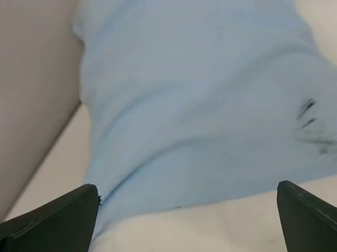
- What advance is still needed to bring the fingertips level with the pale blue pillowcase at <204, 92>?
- 15.2 cm
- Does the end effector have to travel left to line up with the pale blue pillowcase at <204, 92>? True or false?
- False
